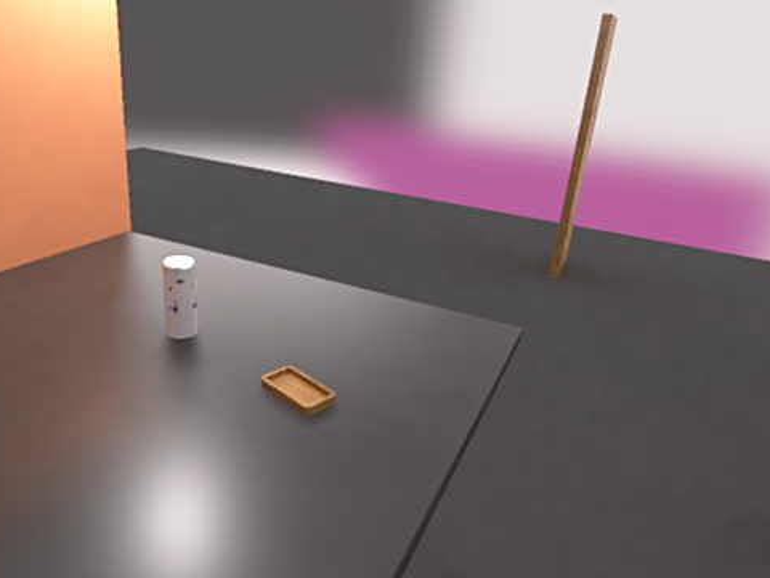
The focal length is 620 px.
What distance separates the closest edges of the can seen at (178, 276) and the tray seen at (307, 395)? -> 191 mm
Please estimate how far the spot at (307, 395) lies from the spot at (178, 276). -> 293 mm
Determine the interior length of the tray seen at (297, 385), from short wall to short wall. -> 99 mm
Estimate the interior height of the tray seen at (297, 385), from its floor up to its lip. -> 11 mm
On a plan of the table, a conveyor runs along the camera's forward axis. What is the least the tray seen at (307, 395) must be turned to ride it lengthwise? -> 50 degrees
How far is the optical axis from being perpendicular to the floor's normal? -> 22 degrees
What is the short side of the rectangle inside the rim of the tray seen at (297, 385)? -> 49 mm
